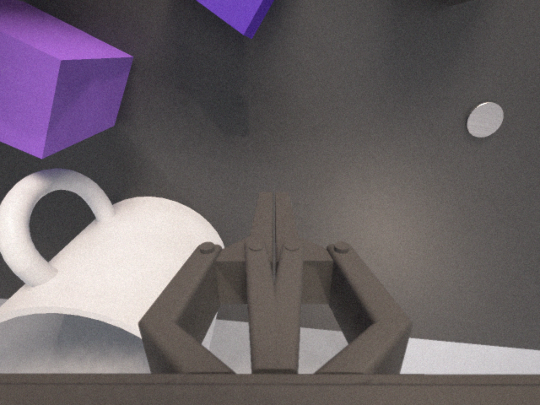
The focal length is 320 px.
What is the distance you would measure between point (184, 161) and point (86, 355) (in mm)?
124

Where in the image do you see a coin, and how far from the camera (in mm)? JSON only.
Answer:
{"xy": [484, 119], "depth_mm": 168}

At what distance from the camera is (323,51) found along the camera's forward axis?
0.158 m

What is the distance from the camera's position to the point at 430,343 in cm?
118.1

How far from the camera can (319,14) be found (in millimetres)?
151

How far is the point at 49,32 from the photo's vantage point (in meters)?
0.128

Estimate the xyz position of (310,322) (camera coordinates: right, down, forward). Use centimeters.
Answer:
(3.0, 8.8, 23.5)

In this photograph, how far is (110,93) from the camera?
153 mm

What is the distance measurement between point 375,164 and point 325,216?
0.043 m

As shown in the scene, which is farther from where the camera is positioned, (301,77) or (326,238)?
(326,238)

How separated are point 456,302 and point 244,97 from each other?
7.84 inches

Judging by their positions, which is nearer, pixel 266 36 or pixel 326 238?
pixel 266 36

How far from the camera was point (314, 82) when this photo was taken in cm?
16.4

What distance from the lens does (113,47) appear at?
0.157m

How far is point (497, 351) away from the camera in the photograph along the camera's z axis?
119.1 cm

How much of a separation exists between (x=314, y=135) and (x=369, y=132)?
0.030 m

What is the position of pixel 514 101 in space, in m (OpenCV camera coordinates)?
(0.127, -0.052, 0.166)

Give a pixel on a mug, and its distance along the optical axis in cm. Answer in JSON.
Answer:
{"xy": [90, 278], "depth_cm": 12.5}

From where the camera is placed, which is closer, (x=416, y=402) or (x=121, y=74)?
(x=416, y=402)

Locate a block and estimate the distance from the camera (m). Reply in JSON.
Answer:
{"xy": [55, 81], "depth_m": 0.110}
